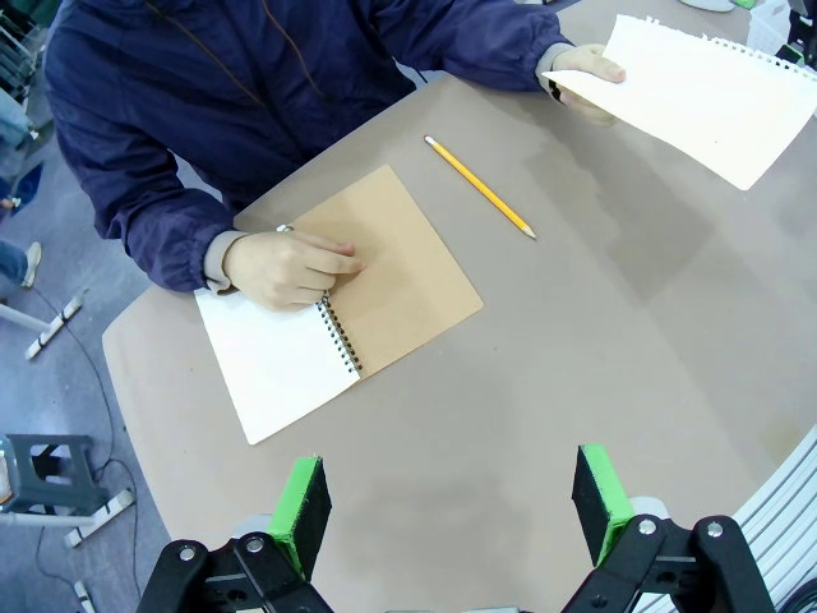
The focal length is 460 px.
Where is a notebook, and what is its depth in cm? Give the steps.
Pixel: (285, 363)
Endpoints: (219, 367), (436, 234)
Size in pixels = √((436 - 219)² + (367 - 234)²) = 255 px
Real size ≈ 28.1 cm
Distance = focal length × real size / size in pixels = 460 × 28.1 / 255 = 50.7 cm
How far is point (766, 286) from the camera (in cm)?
37.5
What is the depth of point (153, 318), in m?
0.539
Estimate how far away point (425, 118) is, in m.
0.527
